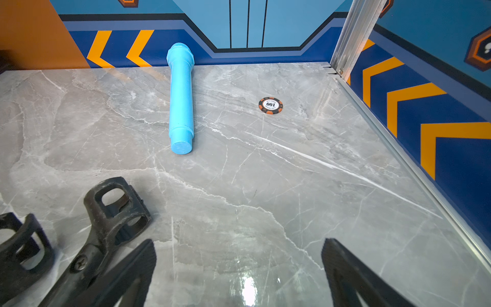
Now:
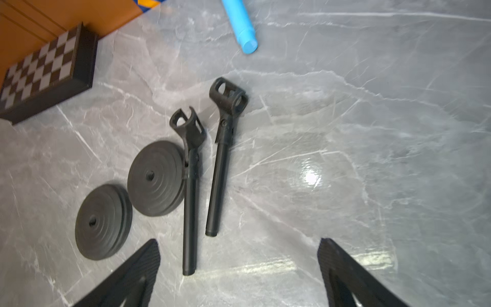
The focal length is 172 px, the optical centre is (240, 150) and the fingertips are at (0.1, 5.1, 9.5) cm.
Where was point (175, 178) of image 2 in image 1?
out of view
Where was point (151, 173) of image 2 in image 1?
out of view
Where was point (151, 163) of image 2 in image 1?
out of view
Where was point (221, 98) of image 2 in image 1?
[97, 214]
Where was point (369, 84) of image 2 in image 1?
[313, 247]
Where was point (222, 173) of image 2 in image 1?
out of view
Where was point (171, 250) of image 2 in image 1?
out of view
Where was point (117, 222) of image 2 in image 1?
out of view
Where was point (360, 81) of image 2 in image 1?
[303, 239]
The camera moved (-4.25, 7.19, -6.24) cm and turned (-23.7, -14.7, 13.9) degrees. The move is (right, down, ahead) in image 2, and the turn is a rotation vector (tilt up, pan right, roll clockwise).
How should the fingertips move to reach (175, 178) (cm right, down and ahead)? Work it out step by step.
Same point in image 1: out of view, so can't triangulate
Depth ≈ 25.1 cm
Right of the camera ≈ -9.4 cm
Down from the camera ≈ 3.8 cm
From the fingertips = (right, down, depth) − fingertips = (-9.4, 3.8, 25.1) − (0.1, 5.1, 9.5) = (-9.5, -1.3, 15.6) cm
Between the fingers? no
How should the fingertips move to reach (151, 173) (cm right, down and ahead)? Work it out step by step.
Same point in image 1: out of view, so can't triangulate
Depth ≈ 27.0 cm
Right of the camera ≈ -13.9 cm
Down from the camera ≈ 3.4 cm
From the fingertips = (right, down, depth) − fingertips = (-13.9, 3.4, 27.0) − (0.1, 5.1, 9.5) = (-14.0, -1.7, 17.5) cm
Between the fingers? no
